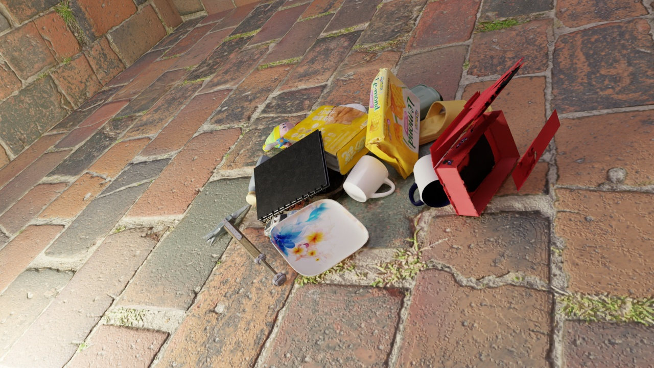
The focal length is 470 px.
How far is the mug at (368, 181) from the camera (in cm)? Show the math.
Edges: (356, 163), (393, 192)
Real size ≈ 11.4 cm
Apparent size = √((393 − 356)² + (192 − 163)²) = 47 px
Distance = focal length × real size / apparent size = 470 × 11.4 / 47 = 114.0 cm
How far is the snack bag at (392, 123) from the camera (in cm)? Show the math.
Edges: (382, 68), (405, 178)
Real size ≈ 27.7 cm
Apparent size = √((405 − 382)² + (178 − 68)²) = 112 px
Distance = focal length × real size / apparent size = 470 × 27.7 / 112 = 116.2 cm
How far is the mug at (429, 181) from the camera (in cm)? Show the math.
Edges: (429, 154), (429, 206)
Real size ≈ 11.7 cm
Apparent size = 206 − 154 = 52 px
Distance = focal length × real size / apparent size = 470 × 11.7 / 52 = 105.8 cm
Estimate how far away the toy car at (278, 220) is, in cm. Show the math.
Edges: (266, 236), (297, 209)
Real size ≈ 10.0 cm
Apparent size = √((297 − 266)² + (236 − 209)²) = 41 px
Distance = focal length × real size / apparent size = 470 × 10.0 / 41 = 114.6 cm
